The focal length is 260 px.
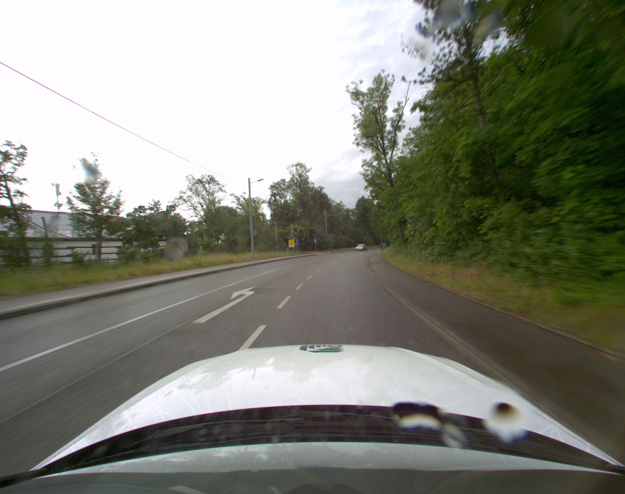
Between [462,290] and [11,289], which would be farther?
[11,289]

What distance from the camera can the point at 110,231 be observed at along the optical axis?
18834 millimetres

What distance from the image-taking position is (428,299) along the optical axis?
20.9ft

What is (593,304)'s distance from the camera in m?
3.62

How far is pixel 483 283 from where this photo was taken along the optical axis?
6.24 metres

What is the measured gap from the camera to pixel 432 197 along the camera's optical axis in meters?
15.1

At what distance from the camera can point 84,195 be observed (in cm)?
1797

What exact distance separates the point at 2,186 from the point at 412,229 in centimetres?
4723

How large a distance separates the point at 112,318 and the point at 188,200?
6431 cm

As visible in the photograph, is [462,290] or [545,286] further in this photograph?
[462,290]

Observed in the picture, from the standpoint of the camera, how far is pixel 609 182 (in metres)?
5.34

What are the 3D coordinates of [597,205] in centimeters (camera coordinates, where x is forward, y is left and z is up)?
(507, -563, 81)

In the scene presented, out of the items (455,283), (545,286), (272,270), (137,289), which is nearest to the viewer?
(545,286)

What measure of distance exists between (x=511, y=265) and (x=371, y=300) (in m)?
3.50

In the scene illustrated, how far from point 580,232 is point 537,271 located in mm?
1009

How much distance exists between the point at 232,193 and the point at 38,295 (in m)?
73.8

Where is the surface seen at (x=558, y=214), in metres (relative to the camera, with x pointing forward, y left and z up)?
(5.49, -5.25, 0.68)

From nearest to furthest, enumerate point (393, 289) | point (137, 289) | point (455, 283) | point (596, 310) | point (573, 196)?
1. point (596, 310)
2. point (573, 196)
3. point (455, 283)
4. point (393, 289)
5. point (137, 289)

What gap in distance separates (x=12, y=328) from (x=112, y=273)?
9.63 metres

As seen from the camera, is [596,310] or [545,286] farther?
[545,286]

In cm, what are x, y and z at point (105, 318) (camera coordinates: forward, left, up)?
(583, 449, -153)

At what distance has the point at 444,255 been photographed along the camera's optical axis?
11184 mm

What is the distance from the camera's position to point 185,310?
6357mm
